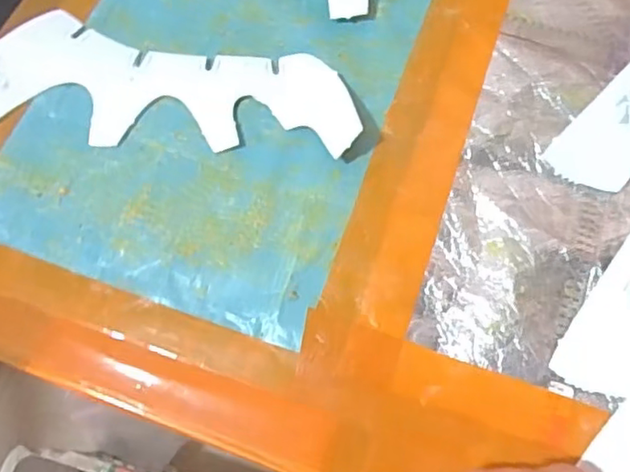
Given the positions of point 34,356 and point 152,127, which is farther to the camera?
point 152,127

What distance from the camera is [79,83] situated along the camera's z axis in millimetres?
309

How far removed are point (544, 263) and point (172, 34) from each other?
21.9cm

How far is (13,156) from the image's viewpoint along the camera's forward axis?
29.8cm

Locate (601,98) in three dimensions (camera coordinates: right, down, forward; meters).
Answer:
(0.143, -0.069, 0.293)

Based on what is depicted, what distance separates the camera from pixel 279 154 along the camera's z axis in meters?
0.298

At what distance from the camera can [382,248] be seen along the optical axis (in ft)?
0.911

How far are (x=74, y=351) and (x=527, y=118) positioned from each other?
0.764 feet

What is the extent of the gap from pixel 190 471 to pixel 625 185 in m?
0.829

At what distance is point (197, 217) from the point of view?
0.287 m

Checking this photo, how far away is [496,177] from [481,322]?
70 millimetres

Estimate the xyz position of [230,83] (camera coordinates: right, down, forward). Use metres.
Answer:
(-0.043, -0.077, 0.307)

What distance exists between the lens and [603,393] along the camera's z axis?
10.14 inches

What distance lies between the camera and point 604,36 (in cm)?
31.3

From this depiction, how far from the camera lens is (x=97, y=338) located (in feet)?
0.896

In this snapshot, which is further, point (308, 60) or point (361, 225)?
point (308, 60)

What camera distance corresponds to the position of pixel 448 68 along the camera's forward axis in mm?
305

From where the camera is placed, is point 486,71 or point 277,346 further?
point 486,71

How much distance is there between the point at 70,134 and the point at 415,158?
166mm

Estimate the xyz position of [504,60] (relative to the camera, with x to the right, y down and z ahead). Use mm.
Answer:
(97, -90, 305)

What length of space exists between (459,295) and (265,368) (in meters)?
0.090
